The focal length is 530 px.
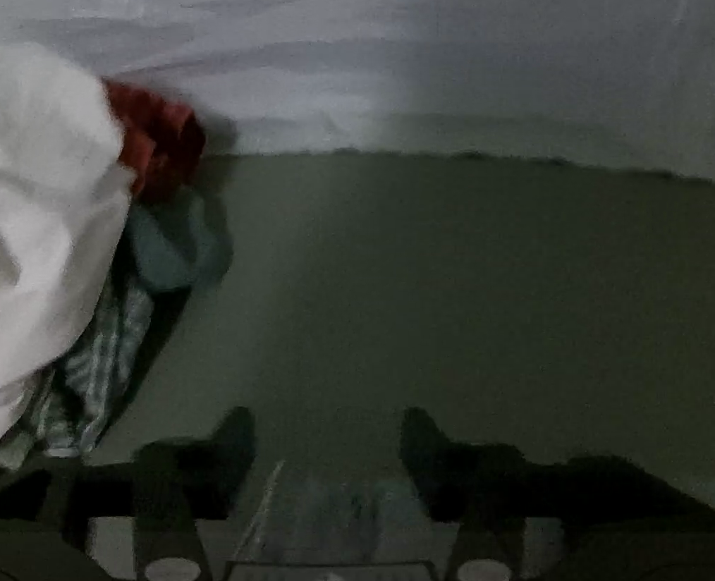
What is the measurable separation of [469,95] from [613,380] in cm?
21.3

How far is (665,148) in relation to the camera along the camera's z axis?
0.30m

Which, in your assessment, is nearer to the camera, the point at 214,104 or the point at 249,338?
the point at 249,338

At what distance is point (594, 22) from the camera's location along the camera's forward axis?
25.5cm

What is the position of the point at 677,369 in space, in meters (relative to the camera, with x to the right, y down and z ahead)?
(0.125, 0.030, 0.177)

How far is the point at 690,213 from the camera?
254mm

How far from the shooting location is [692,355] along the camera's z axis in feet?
0.59

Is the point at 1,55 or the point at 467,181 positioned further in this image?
the point at 467,181

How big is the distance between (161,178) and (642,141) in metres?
0.30

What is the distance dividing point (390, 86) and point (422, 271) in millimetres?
147

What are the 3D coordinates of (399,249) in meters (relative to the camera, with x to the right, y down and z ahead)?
(0.022, -0.021, 0.276)

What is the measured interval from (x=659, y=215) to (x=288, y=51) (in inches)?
10.11

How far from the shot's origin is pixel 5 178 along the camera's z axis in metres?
0.19

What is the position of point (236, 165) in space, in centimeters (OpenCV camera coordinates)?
(-9.3, -9.7, 39.3)

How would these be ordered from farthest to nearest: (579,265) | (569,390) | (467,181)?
(467,181)
(579,265)
(569,390)

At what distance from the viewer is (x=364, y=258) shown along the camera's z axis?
0.28m

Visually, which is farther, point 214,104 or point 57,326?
point 214,104

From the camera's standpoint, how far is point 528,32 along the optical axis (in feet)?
0.90

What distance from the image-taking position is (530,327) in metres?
0.22

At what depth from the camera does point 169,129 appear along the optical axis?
0.956 ft

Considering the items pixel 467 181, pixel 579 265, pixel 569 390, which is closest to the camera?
pixel 569 390

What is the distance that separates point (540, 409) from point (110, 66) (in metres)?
0.40

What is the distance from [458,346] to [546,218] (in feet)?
0.34
